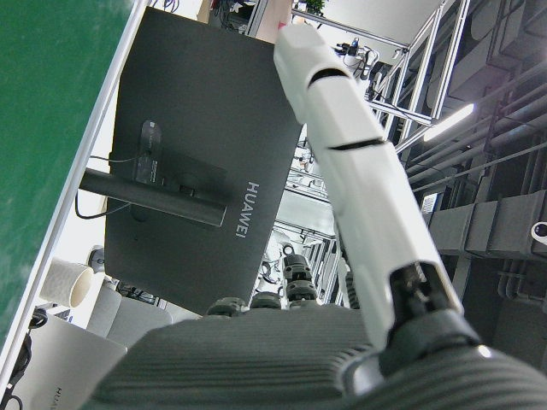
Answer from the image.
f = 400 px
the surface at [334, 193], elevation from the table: 140 millimetres.
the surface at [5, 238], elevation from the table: 0 millimetres.
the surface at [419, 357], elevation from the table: 158 millimetres.
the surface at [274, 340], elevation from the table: 137 millimetres.
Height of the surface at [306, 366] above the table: 143 millimetres.
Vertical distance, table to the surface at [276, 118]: 91 millimetres.
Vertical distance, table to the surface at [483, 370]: 164 millimetres.
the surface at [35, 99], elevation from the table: 0 millimetres.
